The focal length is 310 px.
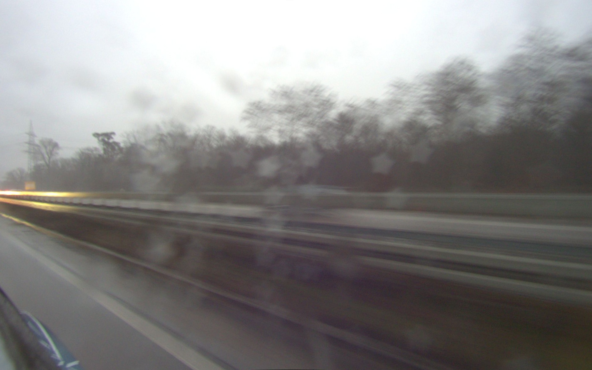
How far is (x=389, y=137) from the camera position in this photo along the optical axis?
118 ft

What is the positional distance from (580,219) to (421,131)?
37.6 m

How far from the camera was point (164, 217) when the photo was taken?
7483 millimetres

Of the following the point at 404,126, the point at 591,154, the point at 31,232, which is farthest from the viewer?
the point at 404,126

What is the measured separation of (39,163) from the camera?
4.30m

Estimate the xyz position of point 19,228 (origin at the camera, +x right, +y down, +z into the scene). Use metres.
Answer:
(-10.95, 1.73, 12.37)

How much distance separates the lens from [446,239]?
12.1 ft

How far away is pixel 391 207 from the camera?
3.54m

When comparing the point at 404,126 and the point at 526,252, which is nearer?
the point at 526,252

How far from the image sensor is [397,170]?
108 ft

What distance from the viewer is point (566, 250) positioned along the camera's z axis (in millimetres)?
2882

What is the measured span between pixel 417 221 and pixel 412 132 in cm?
3429

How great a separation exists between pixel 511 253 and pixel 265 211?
10.5 ft

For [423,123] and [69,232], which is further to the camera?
[423,123]

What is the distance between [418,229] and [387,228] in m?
0.44

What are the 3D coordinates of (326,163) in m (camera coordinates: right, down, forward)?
(0.46, -0.25, 3.97)

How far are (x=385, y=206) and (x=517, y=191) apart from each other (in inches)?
49.1

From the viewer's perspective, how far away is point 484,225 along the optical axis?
329 cm

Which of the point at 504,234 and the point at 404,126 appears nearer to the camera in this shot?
the point at 504,234

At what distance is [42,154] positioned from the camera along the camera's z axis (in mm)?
4186

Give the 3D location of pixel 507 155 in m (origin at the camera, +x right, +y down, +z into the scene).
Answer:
(21.87, -2.82, 31.17)

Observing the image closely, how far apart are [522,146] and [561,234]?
38139 mm

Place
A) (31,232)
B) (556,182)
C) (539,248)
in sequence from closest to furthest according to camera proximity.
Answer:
1. (556,182)
2. (539,248)
3. (31,232)
